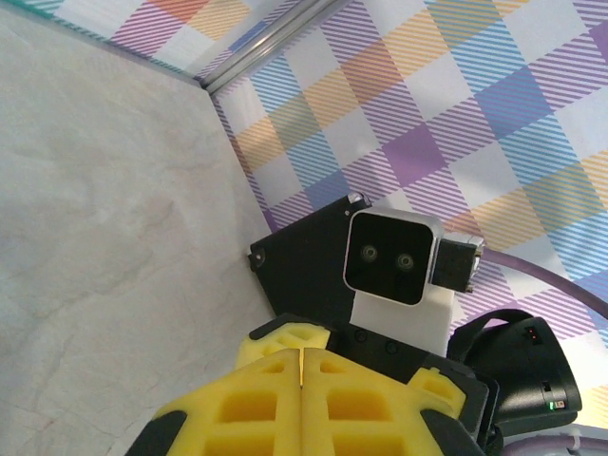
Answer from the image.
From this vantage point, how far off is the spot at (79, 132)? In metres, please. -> 0.426 metres
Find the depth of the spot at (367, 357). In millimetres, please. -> 179 millimetres
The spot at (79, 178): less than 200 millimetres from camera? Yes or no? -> no
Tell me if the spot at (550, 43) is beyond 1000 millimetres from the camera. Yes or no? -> no
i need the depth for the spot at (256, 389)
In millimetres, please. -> 70 millimetres
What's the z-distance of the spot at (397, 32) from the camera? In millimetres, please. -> 671 millimetres
